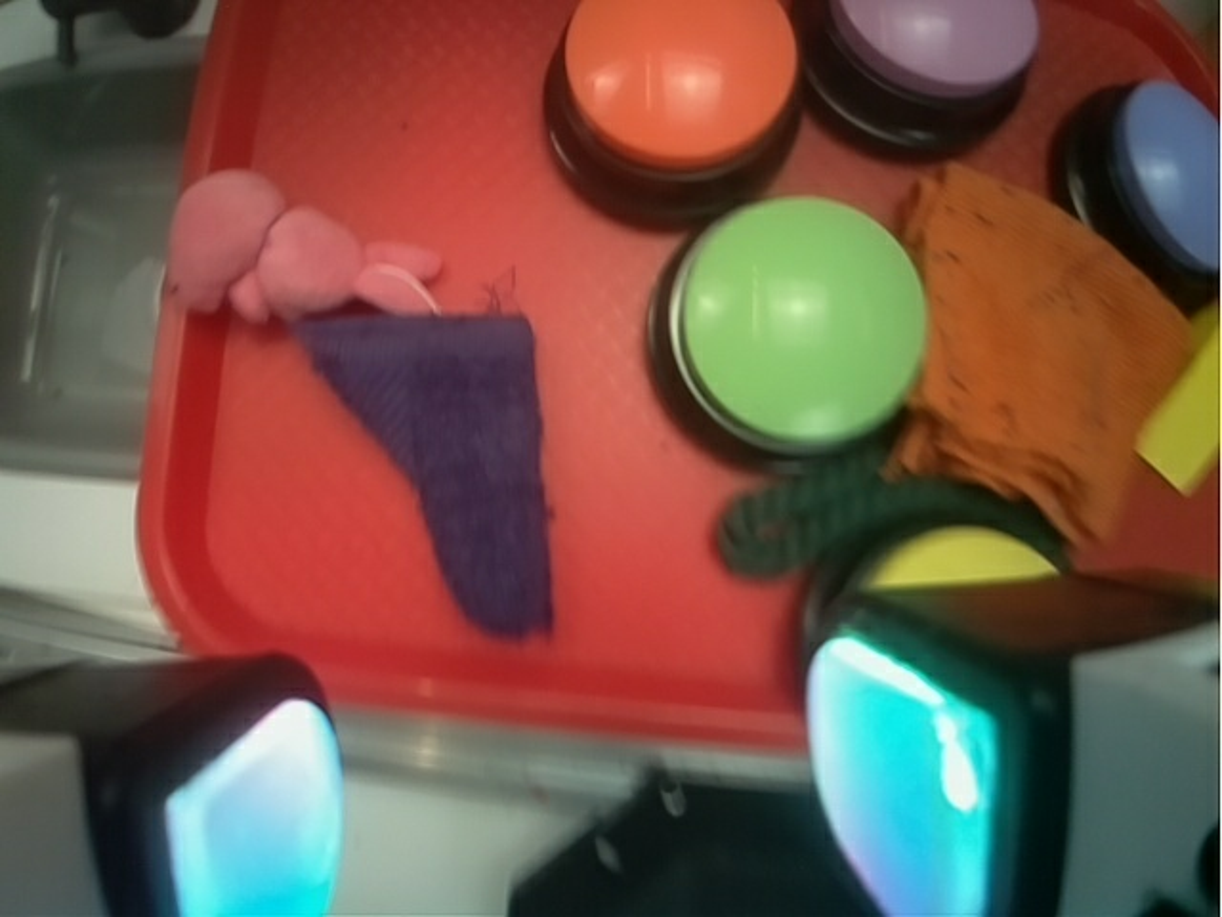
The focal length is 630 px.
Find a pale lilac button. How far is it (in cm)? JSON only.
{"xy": [948, 48], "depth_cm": 18.7}
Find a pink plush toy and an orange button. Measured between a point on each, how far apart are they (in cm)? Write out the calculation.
Pink plush toy: at (249, 249), depth ≈ 19.2 cm
Orange button: at (680, 81), depth ≈ 18.5 cm
Gap in the image plane ≈ 14.2 cm
Depth gap = 19.2 - 18.5 = 0.7 cm
Straight-line distance = √(gap in the image plane² + depth gap²) = √(14.2² + 0.7²) = 14.2 cm
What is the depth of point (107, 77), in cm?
23.7
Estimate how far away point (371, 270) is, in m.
0.21
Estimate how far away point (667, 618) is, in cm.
21.1
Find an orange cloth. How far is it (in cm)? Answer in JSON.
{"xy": [1058, 344], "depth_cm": 18.8}
